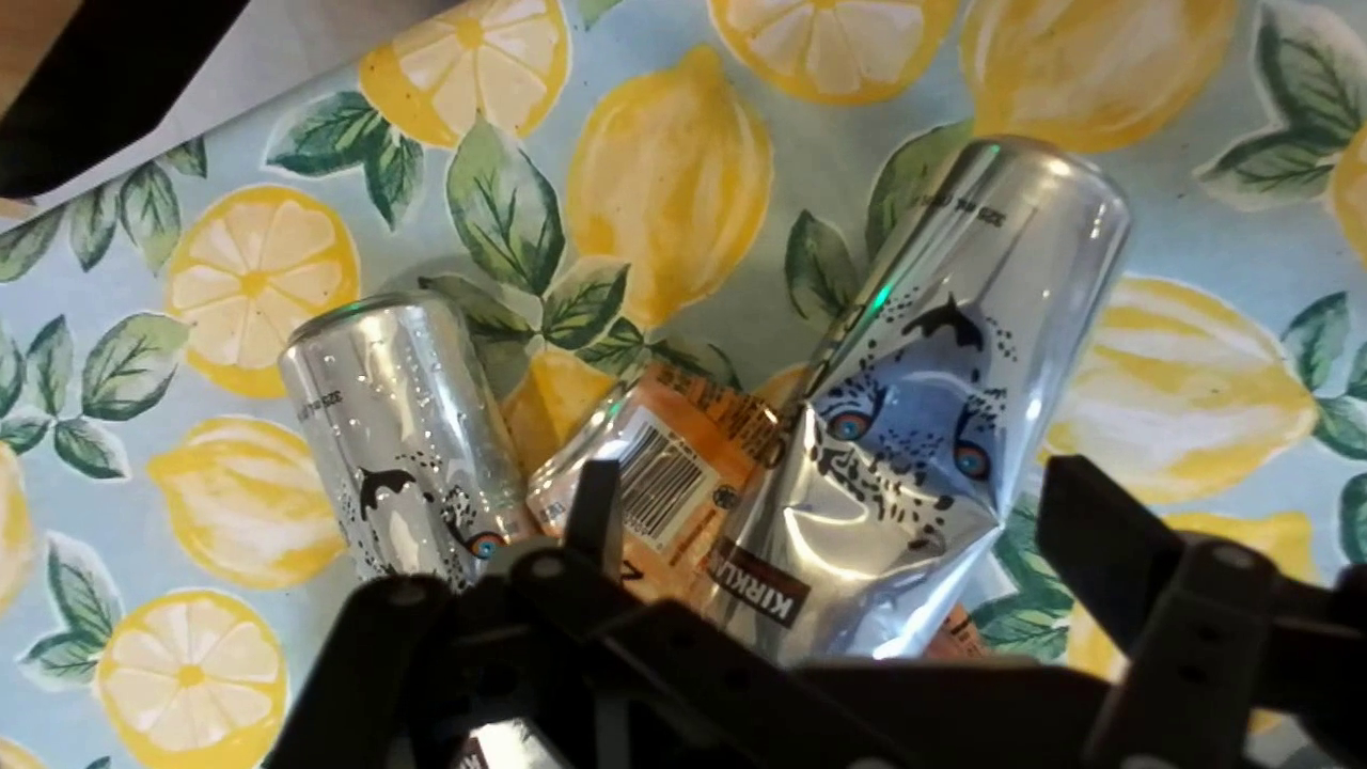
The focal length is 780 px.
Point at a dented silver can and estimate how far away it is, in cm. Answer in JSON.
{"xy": [920, 394], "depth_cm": 18.6}
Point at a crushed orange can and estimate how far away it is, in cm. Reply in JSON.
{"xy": [673, 482], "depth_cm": 22.4}
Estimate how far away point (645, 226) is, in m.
0.26
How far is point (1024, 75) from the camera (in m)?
0.24
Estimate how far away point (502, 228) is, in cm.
27.1
